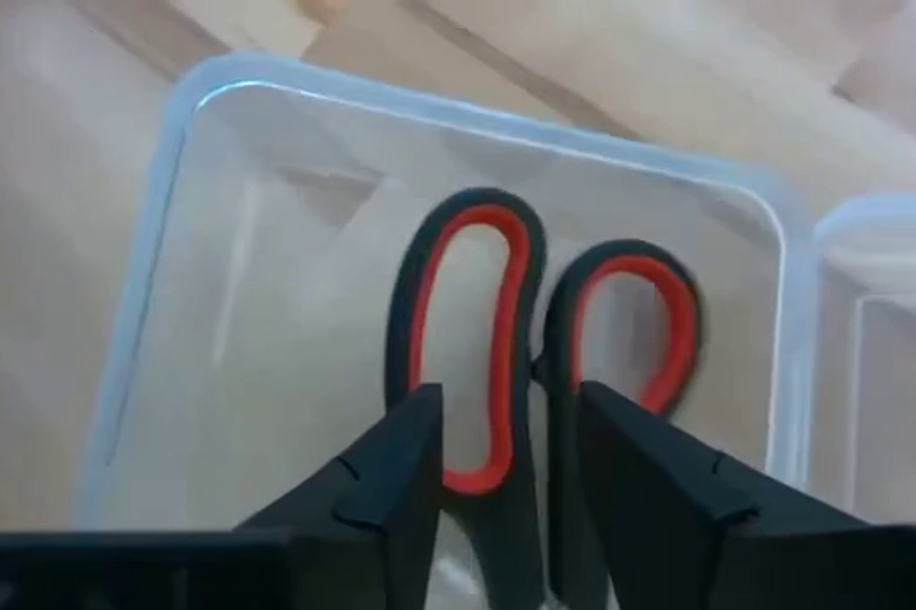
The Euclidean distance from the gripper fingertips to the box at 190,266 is 13.4 centimetres.
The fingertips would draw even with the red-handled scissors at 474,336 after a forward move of 5.1 centimetres.
